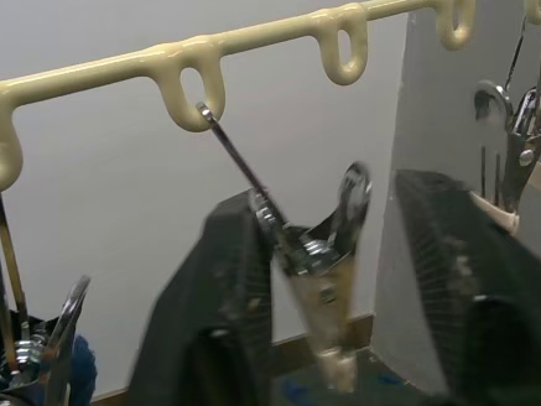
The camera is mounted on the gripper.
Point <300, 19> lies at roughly 13.8 cm from the camera.
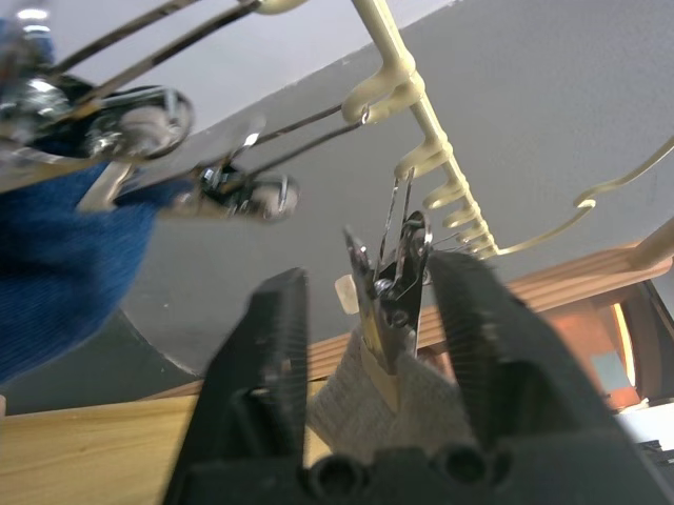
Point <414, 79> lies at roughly 14.6 cm from the camera.
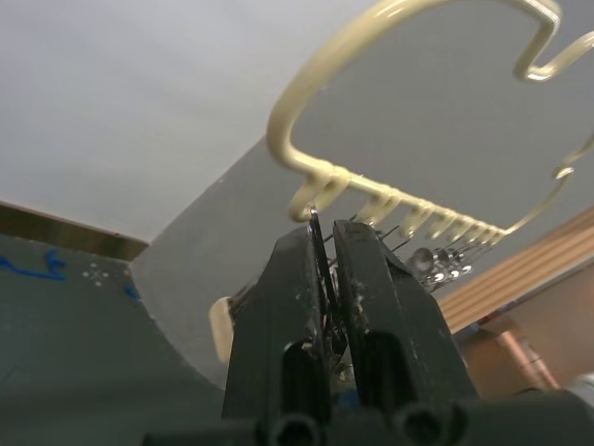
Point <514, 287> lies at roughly 48.2 cm from the camera.
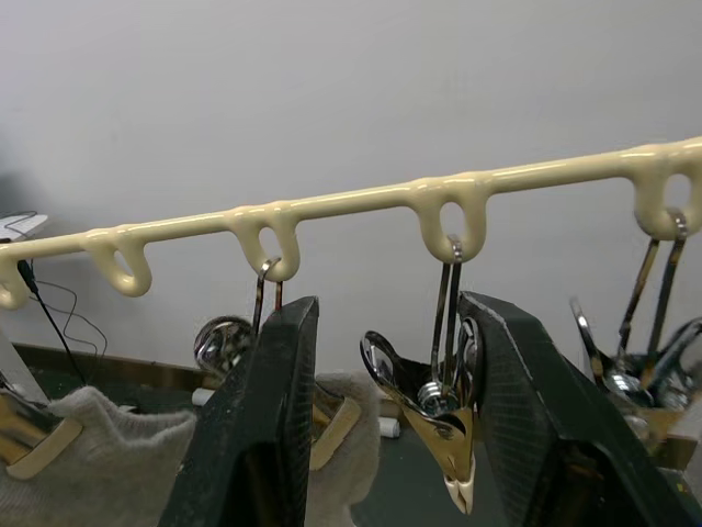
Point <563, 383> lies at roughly 6.5 cm from the camera.
